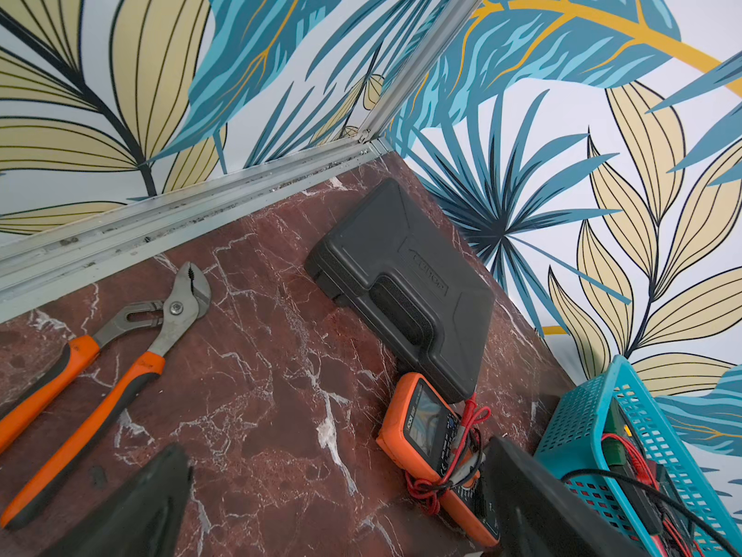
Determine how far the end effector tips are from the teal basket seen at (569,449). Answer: about 443 mm
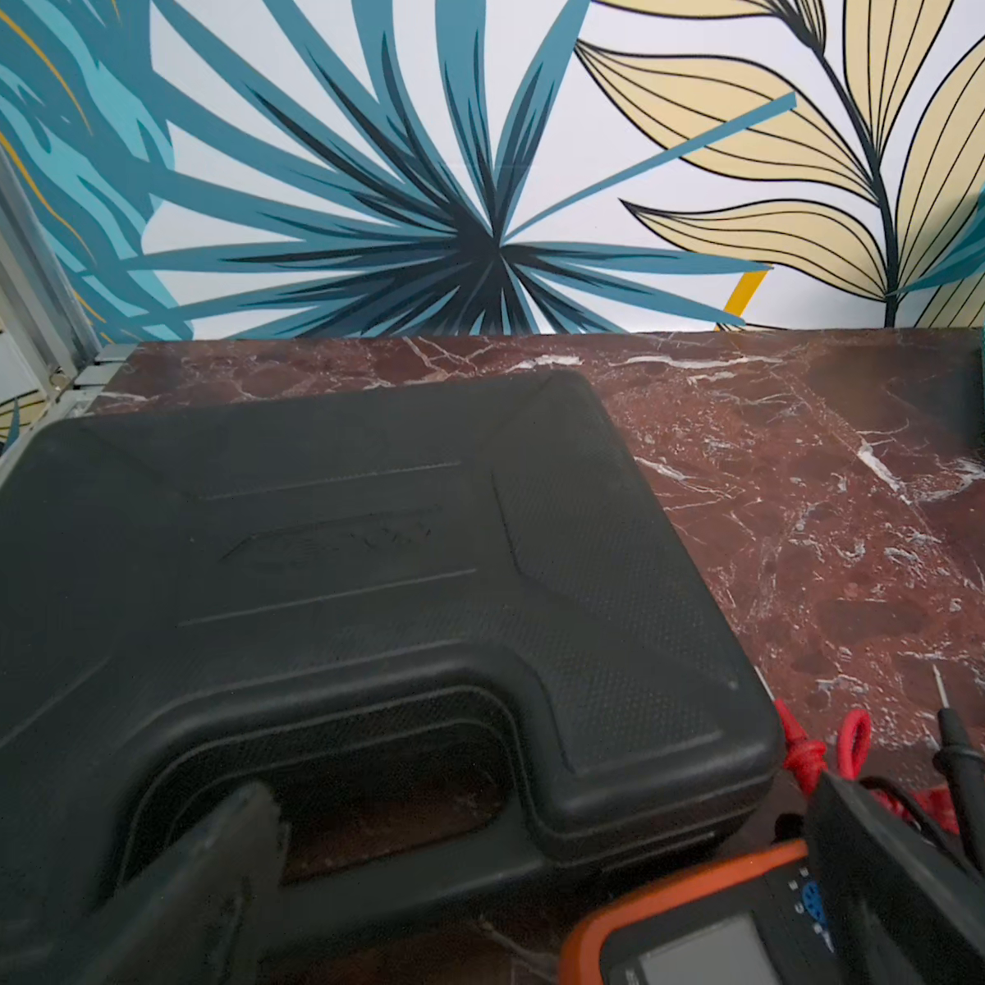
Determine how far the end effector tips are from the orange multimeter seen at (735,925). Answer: about 74 mm
